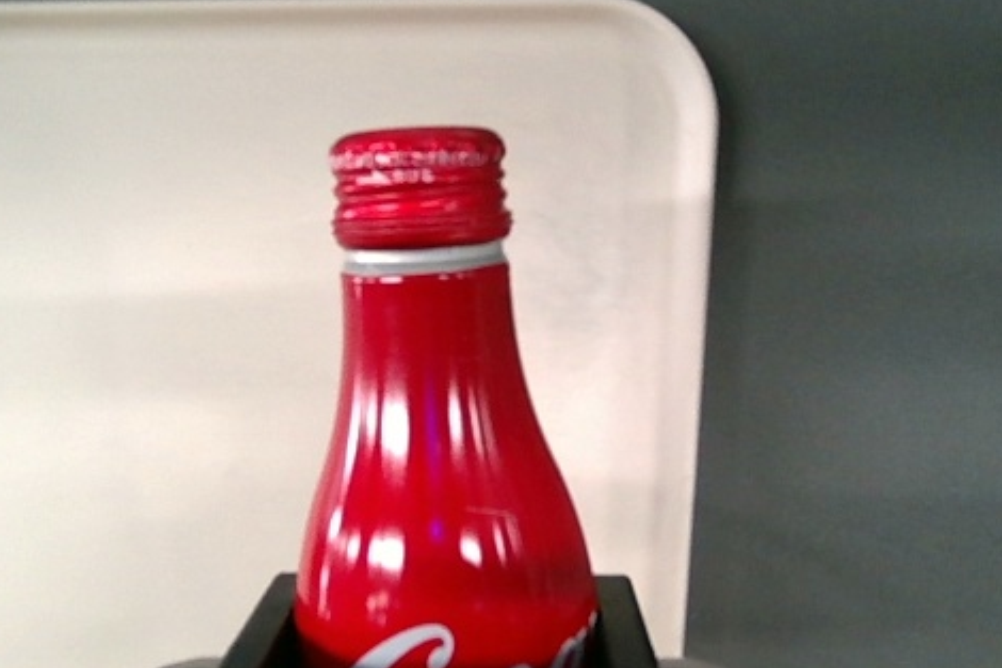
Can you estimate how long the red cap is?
24 millimetres
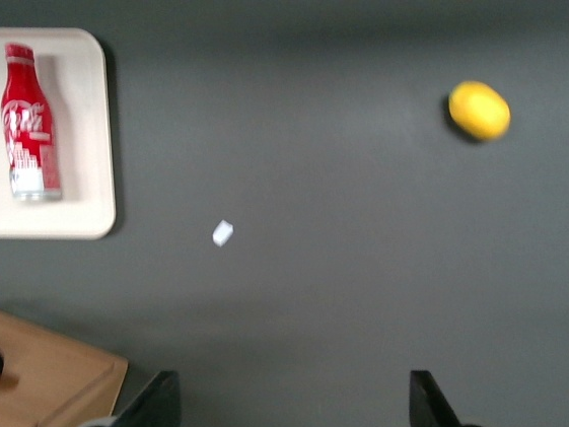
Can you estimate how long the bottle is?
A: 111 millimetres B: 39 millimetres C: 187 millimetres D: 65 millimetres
C
